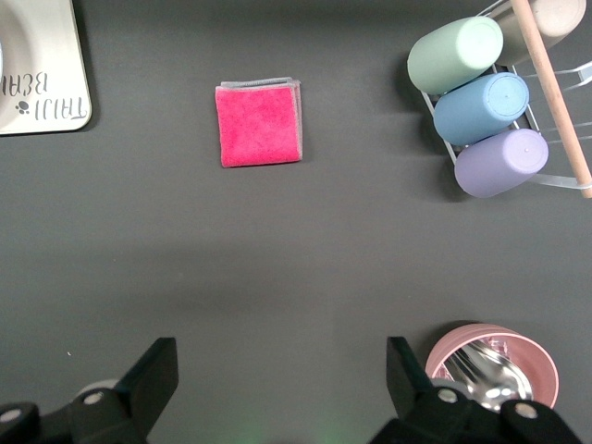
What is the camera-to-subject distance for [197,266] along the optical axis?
0.593 metres

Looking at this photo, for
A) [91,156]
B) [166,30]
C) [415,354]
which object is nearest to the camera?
[166,30]

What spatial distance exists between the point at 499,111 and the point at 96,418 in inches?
17.58

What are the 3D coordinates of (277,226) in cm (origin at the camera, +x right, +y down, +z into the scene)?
(-3.3, 0.4, 57.7)

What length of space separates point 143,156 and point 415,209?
0.436 metres

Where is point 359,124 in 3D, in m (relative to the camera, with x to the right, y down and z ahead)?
(0.092, -0.151, 0.544)

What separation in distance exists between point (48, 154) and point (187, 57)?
268mm

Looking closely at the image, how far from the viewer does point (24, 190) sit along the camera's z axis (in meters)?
0.570

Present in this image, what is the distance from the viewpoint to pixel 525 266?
0.588 metres

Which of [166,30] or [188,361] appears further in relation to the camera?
[188,361]

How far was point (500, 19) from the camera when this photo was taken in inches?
16.10

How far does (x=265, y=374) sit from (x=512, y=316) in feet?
1.439

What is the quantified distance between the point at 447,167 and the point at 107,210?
21.45 inches

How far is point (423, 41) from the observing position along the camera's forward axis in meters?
0.446

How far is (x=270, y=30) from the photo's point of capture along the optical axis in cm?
51.8

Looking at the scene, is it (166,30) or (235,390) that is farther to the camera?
(235,390)

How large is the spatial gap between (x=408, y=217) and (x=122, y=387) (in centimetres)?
51.6

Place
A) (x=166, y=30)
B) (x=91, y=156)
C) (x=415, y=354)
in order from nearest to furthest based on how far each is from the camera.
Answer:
(x=166, y=30)
(x=91, y=156)
(x=415, y=354)

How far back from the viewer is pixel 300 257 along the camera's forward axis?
23.13 inches

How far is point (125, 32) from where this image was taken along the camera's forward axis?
1.710 ft

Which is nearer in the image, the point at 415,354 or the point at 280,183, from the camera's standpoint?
the point at 280,183

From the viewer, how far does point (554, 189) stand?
562mm

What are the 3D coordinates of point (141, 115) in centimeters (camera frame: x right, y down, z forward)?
(-24.1, -16.6, 54.4)
